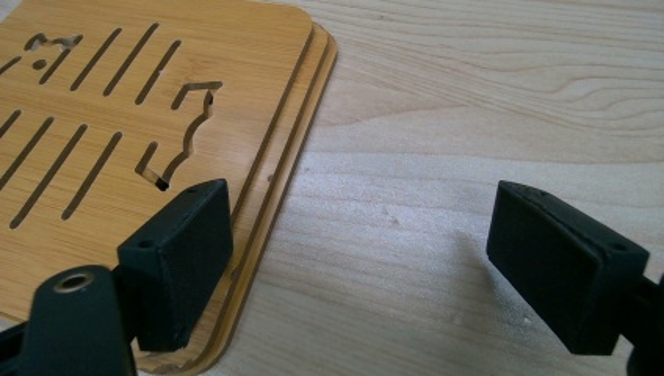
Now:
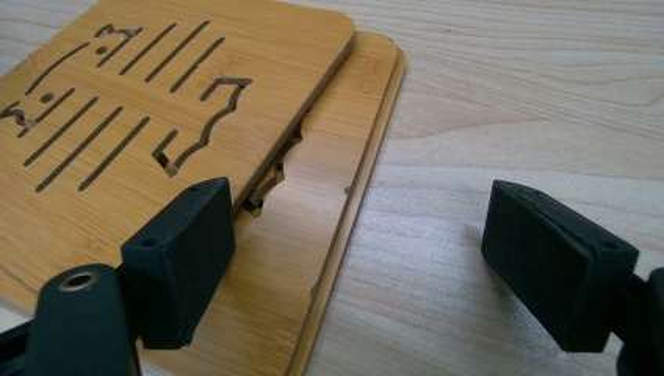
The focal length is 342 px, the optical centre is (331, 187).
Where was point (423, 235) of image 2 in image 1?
[343, 218]
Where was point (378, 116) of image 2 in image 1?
[306, 104]
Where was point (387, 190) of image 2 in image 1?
[313, 176]
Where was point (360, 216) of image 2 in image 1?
[285, 202]
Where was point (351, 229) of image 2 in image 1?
[275, 214]
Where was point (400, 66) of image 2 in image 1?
[330, 54]
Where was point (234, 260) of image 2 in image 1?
hidden
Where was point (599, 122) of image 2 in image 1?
[510, 108]
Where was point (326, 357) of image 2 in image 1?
[248, 334]
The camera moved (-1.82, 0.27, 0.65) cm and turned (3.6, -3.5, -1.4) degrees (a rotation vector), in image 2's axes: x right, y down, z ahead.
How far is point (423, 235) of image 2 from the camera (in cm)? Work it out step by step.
In image 1: (343, 218)
Lens distortion: small
Corrected for the turn = (343, 218) rotated by (-3.6, 3.5, 1.4) degrees = (363, 241)
Disparity in x = 363 - 423 = -60 px
Pixels from centre = 363 - 331 = 32 px
Depth = (focal length * move right - pixels from centre * move ahead) / disparity = (342 * (-1.82) - 32 * 0.65) / (-60) = (-622.44 - 20.8) / (-60) = -643.24 / (-60) = 10.7 cm
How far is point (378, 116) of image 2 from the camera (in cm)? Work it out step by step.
In image 1: (306, 104)
Lens distortion: small
Corrected for the turn = (306, 104) rotated by (-3.6, 3.5, 1.4) degrees = (329, 126)
Disparity in x = 329 - 378 = -49 px
Pixels from centre = 329 - 331 = -2 px
Depth = (focal length * move right - pixels from centre * move ahead) / disparity = (342 * (-1.82) - (-2) * 0.65) / (-49) = (-622.44 - (-1.3)) / (-49) = -621.14 / (-49) = 12.7 cm
